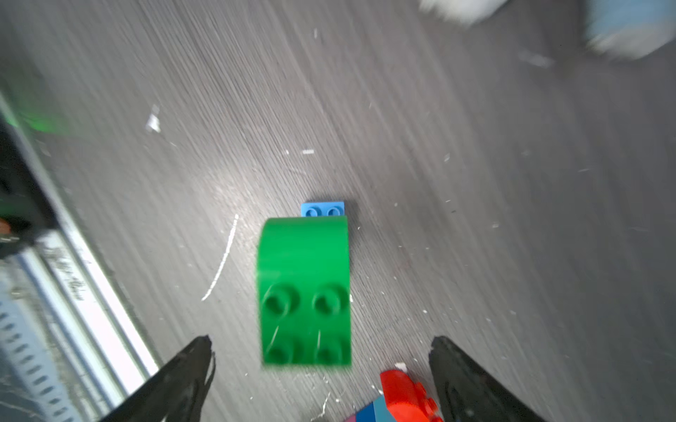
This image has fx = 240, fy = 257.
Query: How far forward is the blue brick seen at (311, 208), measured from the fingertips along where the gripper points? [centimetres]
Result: Estimated 9.3 cm.
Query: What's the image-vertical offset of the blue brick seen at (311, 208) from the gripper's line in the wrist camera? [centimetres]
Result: Shift 1.3 cm up to line up.
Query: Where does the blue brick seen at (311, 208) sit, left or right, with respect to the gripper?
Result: I'm going with left.
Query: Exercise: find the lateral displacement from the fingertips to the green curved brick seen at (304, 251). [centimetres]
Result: Looks like 0.8 cm left.
